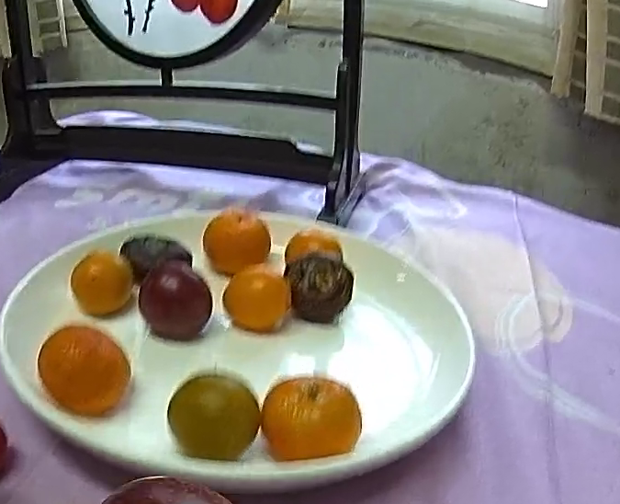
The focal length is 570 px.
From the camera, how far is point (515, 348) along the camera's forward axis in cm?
34.4

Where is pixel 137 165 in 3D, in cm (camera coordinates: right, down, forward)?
(-17.7, -9.8, 58.4)

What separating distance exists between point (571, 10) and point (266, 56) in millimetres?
593

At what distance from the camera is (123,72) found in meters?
1.188

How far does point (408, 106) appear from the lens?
1.078 meters

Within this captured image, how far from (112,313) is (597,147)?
986 mm

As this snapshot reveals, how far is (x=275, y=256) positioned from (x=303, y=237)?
0.102ft

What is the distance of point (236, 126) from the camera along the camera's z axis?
1179 mm

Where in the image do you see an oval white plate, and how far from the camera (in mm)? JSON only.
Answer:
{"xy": [406, 356], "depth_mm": 316}

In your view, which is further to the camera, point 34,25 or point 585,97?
point 34,25

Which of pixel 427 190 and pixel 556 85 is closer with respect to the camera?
pixel 427 190

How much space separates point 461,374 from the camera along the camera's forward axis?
0.877 ft

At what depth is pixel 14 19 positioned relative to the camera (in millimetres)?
509

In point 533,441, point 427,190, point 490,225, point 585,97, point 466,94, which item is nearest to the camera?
point 533,441

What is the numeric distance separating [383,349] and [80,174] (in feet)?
1.323

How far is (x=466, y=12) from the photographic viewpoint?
0.994m

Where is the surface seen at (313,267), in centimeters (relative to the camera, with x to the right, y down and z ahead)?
(0.2, 0.9, 34.1)

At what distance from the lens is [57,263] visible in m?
0.330
